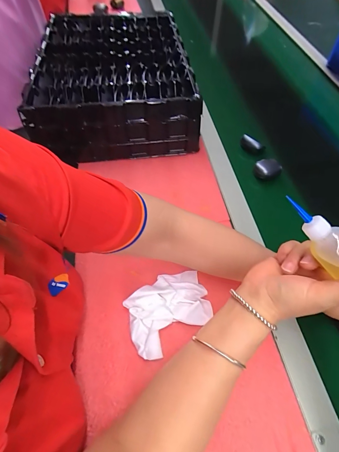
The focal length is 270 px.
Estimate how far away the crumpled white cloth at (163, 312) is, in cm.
37.3
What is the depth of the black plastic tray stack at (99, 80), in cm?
58.9
